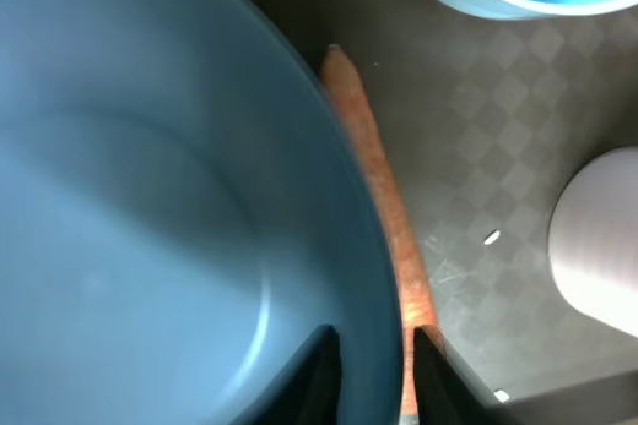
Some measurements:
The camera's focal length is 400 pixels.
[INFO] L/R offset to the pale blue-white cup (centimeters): right 3.7
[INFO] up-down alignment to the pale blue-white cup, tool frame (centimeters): up 7.5
